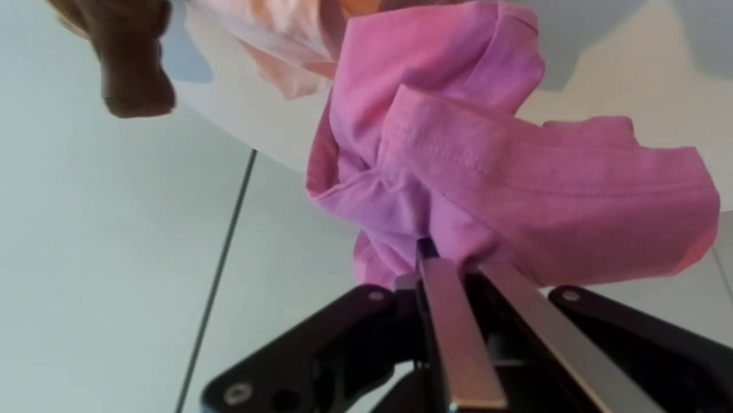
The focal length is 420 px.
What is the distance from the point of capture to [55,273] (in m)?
0.678

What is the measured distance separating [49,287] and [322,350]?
0.767 meters

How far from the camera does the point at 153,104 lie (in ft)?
1.002

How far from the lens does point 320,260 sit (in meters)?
0.747

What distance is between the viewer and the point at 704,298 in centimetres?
79.1

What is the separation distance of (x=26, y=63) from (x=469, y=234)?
3.324 ft

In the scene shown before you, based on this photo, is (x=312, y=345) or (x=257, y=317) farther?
(x=257, y=317)

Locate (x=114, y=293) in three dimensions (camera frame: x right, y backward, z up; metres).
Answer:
(-0.411, -0.679, -0.137)

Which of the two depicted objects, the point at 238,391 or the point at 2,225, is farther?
the point at 2,225

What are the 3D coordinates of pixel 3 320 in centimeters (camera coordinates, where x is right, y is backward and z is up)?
(-55.9, -64.3, -17.1)

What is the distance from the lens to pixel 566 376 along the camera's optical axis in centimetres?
8.2

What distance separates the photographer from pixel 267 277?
72.4 centimetres

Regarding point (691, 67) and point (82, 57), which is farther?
point (82, 57)

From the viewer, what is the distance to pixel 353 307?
11.1cm

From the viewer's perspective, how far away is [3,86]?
79.1cm

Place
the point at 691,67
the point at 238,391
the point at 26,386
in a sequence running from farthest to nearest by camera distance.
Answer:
the point at 26,386
the point at 691,67
the point at 238,391

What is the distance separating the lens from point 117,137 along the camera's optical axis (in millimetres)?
784

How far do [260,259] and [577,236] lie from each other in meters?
0.655

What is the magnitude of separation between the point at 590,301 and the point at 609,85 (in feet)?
1.082

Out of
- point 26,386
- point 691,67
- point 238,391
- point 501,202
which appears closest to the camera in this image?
point 238,391

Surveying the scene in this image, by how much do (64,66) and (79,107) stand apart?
105 millimetres

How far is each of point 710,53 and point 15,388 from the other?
0.924 meters

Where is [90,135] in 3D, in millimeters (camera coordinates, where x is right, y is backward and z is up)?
(-515, -778, 136)
